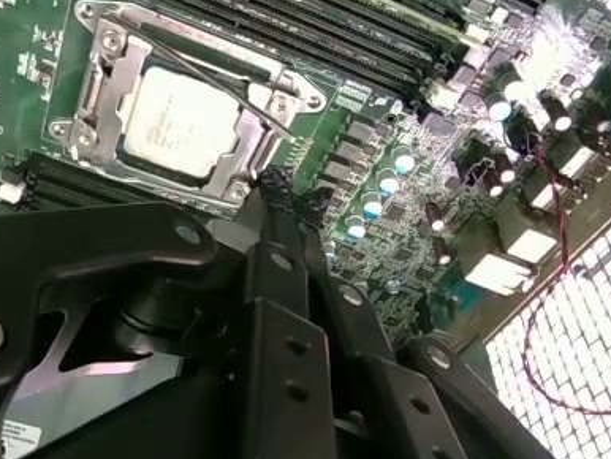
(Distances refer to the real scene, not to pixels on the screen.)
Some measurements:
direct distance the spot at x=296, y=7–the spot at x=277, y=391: 182mm
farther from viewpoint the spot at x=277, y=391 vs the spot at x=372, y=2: the spot at x=372, y=2
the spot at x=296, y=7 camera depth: 231mm
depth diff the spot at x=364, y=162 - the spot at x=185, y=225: 163mm
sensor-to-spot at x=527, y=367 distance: 262mm
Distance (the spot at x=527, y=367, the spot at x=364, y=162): 107mm
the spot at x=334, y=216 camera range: 295mm
